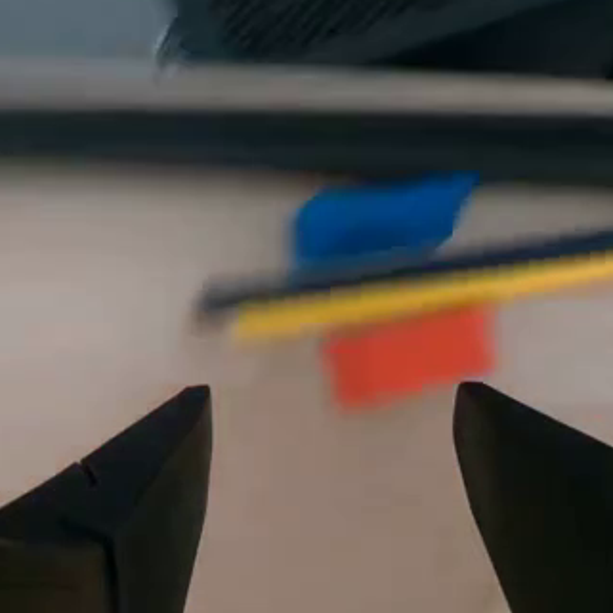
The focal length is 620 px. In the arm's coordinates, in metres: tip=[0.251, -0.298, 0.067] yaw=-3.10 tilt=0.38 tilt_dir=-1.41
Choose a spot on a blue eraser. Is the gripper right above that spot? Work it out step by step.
Blue eraser: pixel (380, 214)
Where the gripper would land: (320, 368)
Gap right in the image: about 0.017 m
Gap up in the image: about 0.043 m
Image right, in the arm's axes = (cos(yaw), sin(yaw)) = (cos(-3.10), sin(-3.10)) = (-0.999, -0.042)
Image up, in the arm's axes = (-sin(yaw), cos(yaw)) = (0.042, -0.999)
Move = gap right * image right + gap up * image up = 0.017 * (-0.999, -0.042) + 0.043 * (0.042, -0.999) = (-0.015, -0.044) m
Target = tip + move = (0.251, -0.298) + (-0.015, -0.044) = (0.236, -0.342) m
Distance to move = sqrt((-0.015)^2 + (-0.044)^2) = 0.046 m
Lined up (within 0.02 m)? 0.046 >= 0.02, so no
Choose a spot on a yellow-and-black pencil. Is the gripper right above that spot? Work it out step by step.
Yellow-and-black pencil: pixel (497, 283)
Where the gripper would land: (320, 368)
Gap right in the image: about 0.051 m
Gap up in the image: about 0.025 m
Image right, in the arm's axes = (cos(yaw), sin(yaw)) = (cos(-3.10), sin(-3.10)) = (-0.999, -0.042)
Image up, in the arm's axes = (-sin(yaw), cos(yaw)) = (0.042, -0.999)
Move = gap right * image right + gap up * image up = 0.051 * (-0.999, -0.042) + 0.025 * (0.042, -0.999) = (-0.050, -0.027) m
Target = tip + move = (0.251, -0.298) + (-0.050, -0.027) = (0.201, -0.325) m
Distance to move = sqrt((-0.050)^2 + (-0.027)^2) = 0.057 m
Lined up (within 0.02 m)? 0.057 >= 0.02, so no
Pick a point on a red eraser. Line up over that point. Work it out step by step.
Red eraser: pixel (411, 359)
Where the gripper would land: (320, 368)
Gap right in the image: about 0.027 m
Gap up in the image: about 0.003 m
Image right, in the arm's axes = (cos(yaw), sin(yaw)) = (cos(-3.10), sin(-3.10)) = (-0.999, -0.042)
Image up, in the arm's axes = (-sin(yaw), cos(yaw)) = (0.042, -0.999)
Move = gap right * image right + gap up * image up = 0.027 * (-0.999, -0.042) + 0.003 * (0.042, -0.999) = (-0.027, -0.004) m
Target = tip + move = (0.251, -0.298) + (-0.027, -0.004) = (0.224, -0.302) m
Distance to move = sqrt((-0.027)^2 + (-0.004)^2) = 0.027 m
Lined up already (within 0.02 m)? 0.027 >= 0.02, so no
